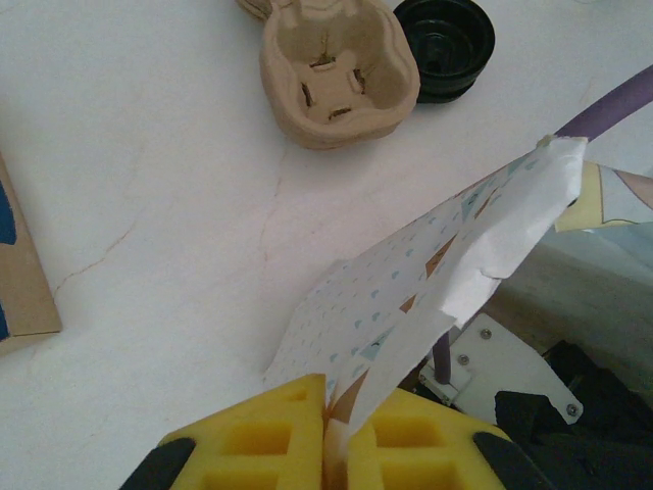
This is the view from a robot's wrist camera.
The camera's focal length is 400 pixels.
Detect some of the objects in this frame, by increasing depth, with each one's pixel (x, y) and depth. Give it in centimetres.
- brown cardboard box: [29, 314], 26.3 cm
- brown cardboard cup holder: [335, 74], 32.5 cm
- black plastic lid: [450, 42], 35.0 cm

